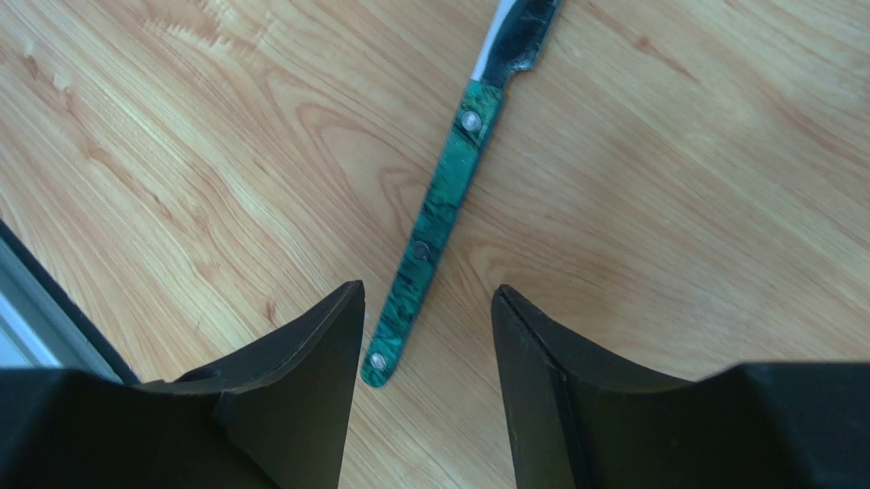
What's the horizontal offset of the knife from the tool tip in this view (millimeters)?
left 3
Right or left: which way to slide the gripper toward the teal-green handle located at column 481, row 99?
right
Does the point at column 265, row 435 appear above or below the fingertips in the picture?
below
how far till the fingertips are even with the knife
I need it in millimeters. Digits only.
10
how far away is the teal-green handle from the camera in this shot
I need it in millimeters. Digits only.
138
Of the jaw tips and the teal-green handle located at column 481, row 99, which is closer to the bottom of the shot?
the jaw tips
